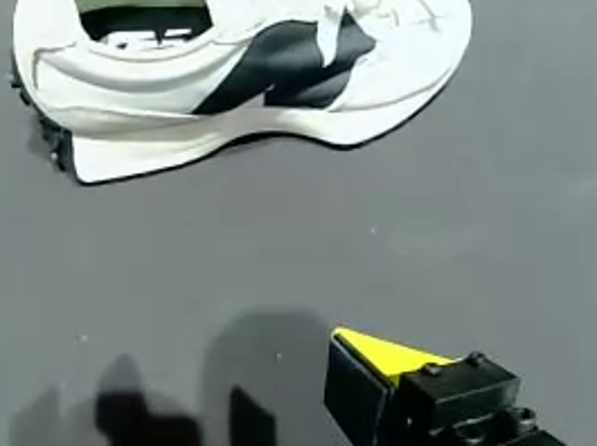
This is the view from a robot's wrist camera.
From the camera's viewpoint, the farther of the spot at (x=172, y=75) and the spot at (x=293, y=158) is the spot at (x=293, y=158).
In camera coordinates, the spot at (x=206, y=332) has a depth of 23.4 centimeters.
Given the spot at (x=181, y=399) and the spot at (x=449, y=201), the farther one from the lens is the spot at (x=449, y=201).
